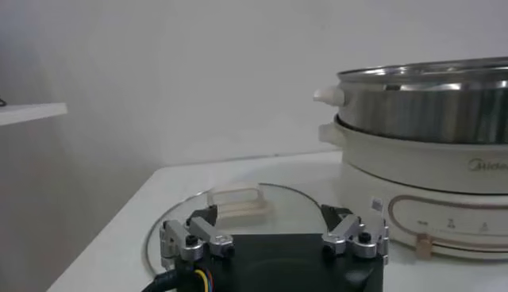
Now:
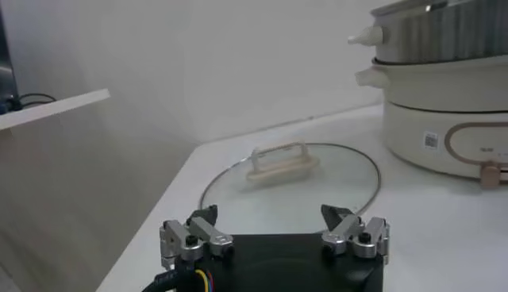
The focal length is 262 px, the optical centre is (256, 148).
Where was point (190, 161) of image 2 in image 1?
[146, 184]
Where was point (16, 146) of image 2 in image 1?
out of view
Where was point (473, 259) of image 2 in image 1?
out of view
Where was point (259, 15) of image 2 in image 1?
[238, 51]
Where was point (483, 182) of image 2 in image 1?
[418, 251]
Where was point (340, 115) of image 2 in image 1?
[303, 157]
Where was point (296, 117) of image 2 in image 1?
[261, 153]
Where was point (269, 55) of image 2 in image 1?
[242, 89]
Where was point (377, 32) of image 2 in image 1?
[340, 95]
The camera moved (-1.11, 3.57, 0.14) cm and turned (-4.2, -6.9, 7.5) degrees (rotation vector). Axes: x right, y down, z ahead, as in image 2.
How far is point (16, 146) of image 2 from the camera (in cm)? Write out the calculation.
Same point in image 1: out of view, so can't triangulate
Depth ≈ 78.4 cm
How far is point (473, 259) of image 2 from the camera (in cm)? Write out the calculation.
Same point in image 1: out of view, so can't triangulate
Depth ≈ 22.8 cm
